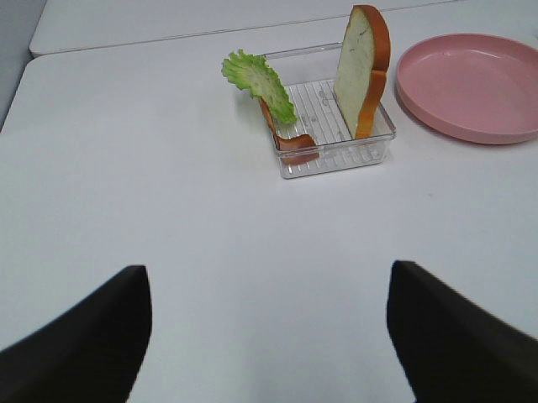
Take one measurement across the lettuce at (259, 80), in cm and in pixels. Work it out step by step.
Physical span ≈ 10.2 cm
Edge pixels: (229, 56), (292, 105)
Span in pixels = √((292 - 229)² + (105 - 56)²) = 80 px
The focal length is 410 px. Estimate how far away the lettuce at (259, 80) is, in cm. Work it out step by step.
Depth = focal length · physical span / span in pixels = 410 · 10.2 / 80 = 52.3 cm
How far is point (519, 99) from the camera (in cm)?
53.9
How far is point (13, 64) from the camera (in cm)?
62.8
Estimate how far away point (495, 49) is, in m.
0.588
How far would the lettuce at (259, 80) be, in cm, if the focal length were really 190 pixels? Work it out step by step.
Depth = focal length · physical span / span in pixels = 190 · 10.2 / 80 = 24.2 cm
